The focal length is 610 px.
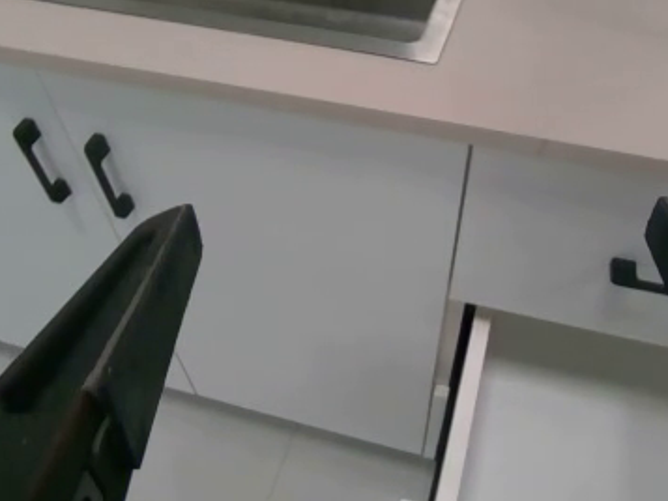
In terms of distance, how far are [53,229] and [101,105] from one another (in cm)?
23.6

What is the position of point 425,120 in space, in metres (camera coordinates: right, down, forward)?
(0.061, -0.087, 0.400)

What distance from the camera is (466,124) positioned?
0.39 meters

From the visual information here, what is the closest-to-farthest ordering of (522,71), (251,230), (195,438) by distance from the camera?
1. (522,71)
2. (251,230)
3. (195,438)

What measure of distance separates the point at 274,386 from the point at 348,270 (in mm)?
311

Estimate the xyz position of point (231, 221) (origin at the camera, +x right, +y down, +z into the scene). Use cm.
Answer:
(-9.6, -2.7, 57.0)

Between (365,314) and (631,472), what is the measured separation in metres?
0.36

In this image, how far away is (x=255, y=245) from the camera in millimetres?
589

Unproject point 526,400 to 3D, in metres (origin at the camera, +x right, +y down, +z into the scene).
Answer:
(0.232, 0.182, 0.713)

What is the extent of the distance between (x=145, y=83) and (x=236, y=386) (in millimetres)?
511

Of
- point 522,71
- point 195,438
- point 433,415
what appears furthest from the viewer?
point 195,438

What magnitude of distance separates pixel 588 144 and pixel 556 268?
14.4cm

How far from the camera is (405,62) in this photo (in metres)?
0.43

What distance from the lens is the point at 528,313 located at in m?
0.55

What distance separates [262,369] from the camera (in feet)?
2.59

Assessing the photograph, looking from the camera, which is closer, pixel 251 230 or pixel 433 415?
pixel 251 230

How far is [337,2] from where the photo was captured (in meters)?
0.83

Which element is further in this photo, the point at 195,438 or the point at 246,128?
the point at 195,438

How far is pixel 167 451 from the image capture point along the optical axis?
1.03 metres

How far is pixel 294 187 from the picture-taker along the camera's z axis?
0.51 metres

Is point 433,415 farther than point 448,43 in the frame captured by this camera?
Yes

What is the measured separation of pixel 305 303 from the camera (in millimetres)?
642

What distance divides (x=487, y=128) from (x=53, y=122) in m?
0.37
